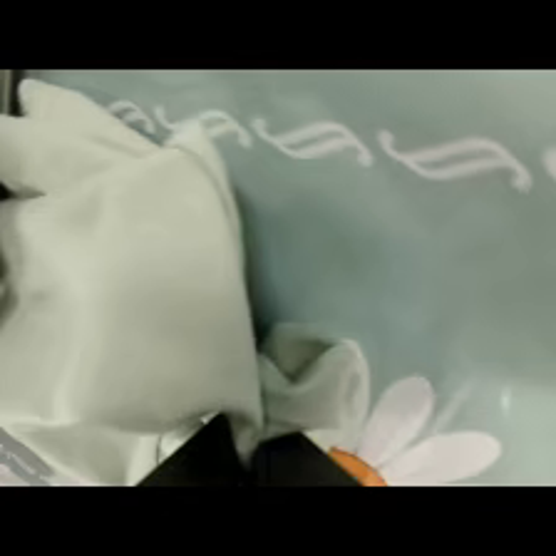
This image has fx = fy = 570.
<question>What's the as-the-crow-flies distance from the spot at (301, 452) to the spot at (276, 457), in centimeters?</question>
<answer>~0.7 centimeters</answer>
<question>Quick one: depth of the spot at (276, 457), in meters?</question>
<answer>~0.149 meters</answer>
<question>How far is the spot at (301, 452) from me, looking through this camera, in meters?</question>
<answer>~0.150 meters</answer>
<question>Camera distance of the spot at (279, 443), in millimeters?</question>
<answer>~156 millimeters</answer>
